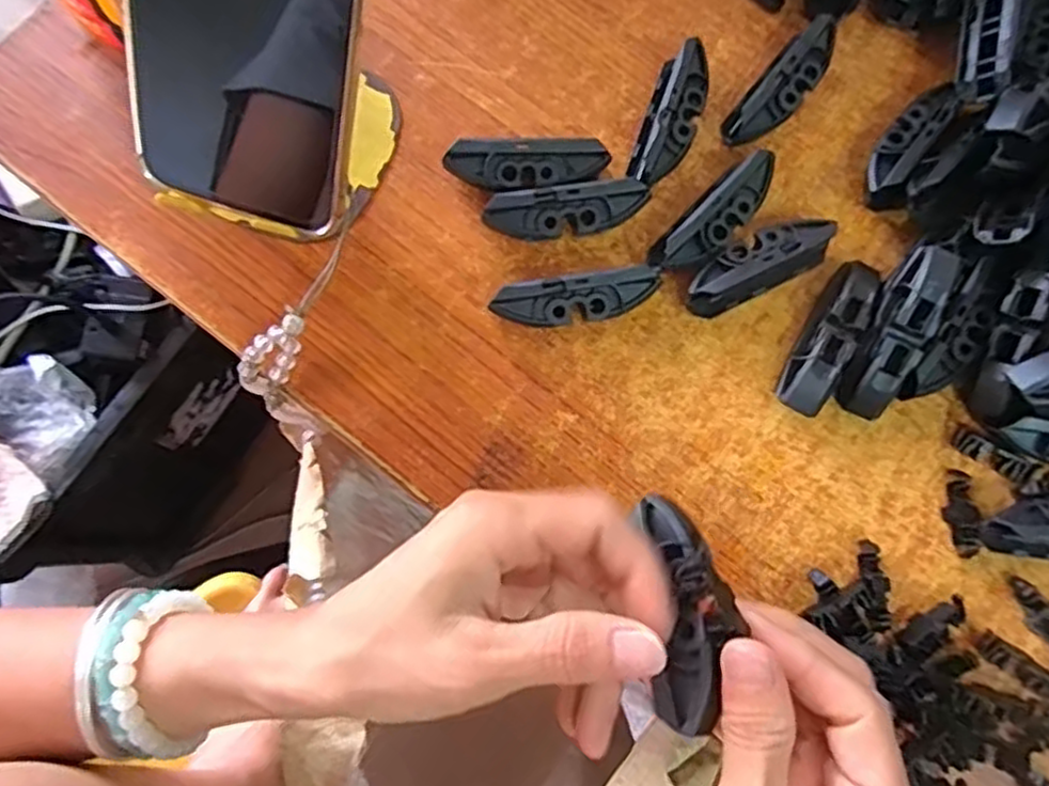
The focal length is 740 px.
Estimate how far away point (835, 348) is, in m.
0.304
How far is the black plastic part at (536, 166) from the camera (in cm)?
32.4
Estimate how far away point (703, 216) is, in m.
0.311
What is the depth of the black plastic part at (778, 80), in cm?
33.6
